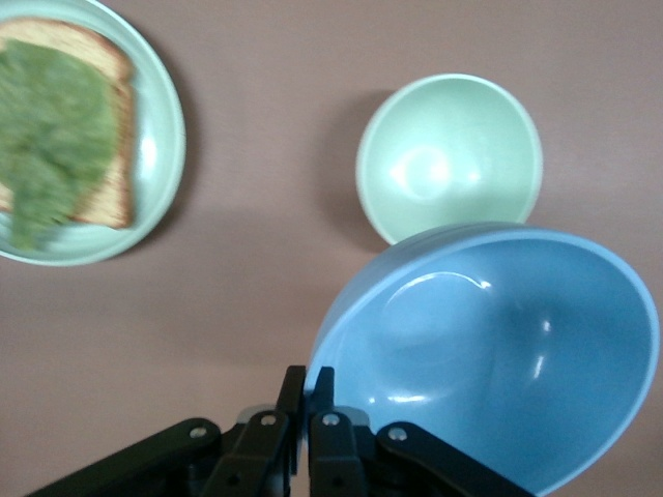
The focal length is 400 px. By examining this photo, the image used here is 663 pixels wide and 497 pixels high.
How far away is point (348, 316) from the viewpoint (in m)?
0.126

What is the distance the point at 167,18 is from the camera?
0.305 m

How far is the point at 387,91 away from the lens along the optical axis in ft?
1.079

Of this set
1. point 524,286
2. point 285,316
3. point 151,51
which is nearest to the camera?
point 524,286

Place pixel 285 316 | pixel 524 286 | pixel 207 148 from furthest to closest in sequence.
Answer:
1. pixel 285 316
2. pixel 207 148
3. pixel 524 286

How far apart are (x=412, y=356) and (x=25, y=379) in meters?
0.349

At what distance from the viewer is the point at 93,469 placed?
95 millimetres

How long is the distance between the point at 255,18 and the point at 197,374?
0.302 meters

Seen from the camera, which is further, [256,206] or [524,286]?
[256,206]

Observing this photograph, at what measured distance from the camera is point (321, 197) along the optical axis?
1.116ft

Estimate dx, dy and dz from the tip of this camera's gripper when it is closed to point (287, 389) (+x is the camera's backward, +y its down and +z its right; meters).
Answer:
(0.023, -0.014, -0.006)

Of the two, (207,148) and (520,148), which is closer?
(520,148)

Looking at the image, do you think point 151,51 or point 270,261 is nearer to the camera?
point 151,51

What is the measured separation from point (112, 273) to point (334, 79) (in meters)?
0.246

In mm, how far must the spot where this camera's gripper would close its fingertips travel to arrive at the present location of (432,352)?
66

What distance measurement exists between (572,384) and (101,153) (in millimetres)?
324

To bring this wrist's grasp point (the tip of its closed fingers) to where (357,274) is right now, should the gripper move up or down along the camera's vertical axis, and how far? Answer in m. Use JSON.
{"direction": "up", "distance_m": 0.054}

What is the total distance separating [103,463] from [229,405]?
0.939ft

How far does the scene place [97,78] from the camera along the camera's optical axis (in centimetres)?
28.4

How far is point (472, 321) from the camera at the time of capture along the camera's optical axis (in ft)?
0.621

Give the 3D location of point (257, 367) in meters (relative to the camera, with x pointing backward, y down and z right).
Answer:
(-0.362, 0.103, -0.070)

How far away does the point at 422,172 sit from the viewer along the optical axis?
33.3cm

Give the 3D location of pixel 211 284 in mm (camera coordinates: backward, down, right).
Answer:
(-346, 27, -106)

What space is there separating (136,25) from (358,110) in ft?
0.599

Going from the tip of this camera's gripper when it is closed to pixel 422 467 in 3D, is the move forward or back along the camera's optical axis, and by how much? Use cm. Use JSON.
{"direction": "back", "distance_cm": 6.7}

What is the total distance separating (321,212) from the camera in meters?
0.343

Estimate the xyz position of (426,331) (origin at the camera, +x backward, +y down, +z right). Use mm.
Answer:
(-190, 37, 43)
